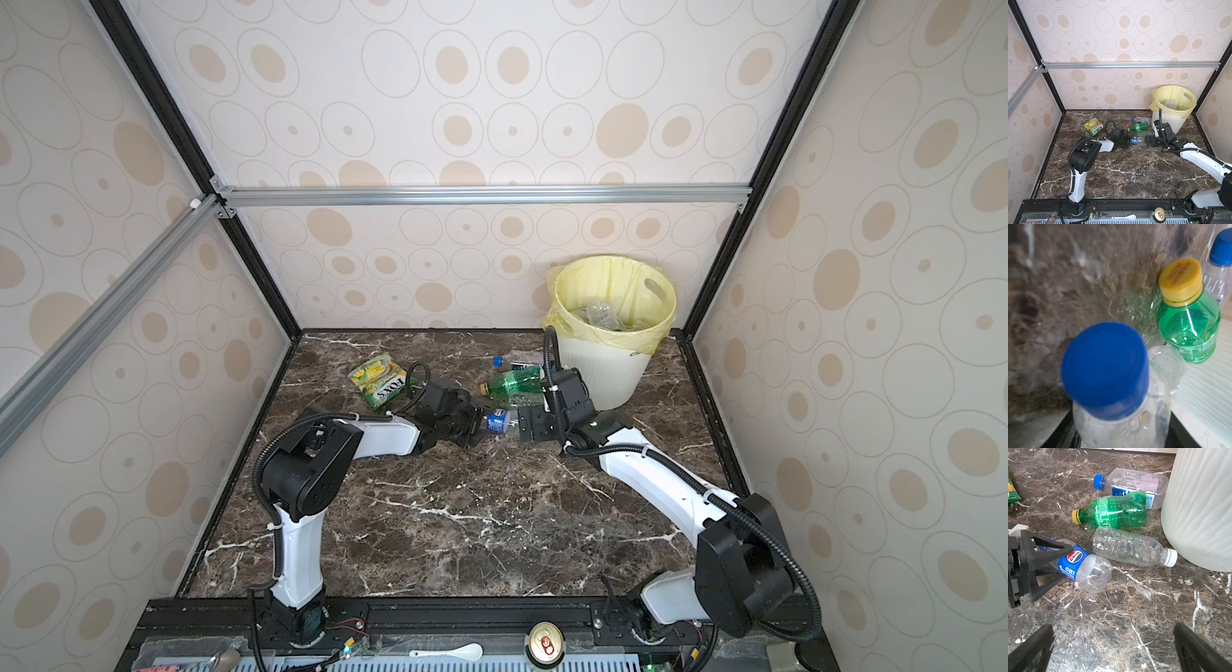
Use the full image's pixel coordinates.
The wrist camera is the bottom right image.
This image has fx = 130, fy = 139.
Input: What's the distance between the gripper's fingertips and the Pepsi bottle seen at 1082,568, in cm?
Output: 12.5
Input: Need to know: does aligning with the bin seen at 1225,506 require a leftward move of the jaws? Answer yes or no.
Output: no
Input: From the tips of the fingers, how far forward along the approach axis is the bin seen at 1225,506, in cm?
Output: 7.2
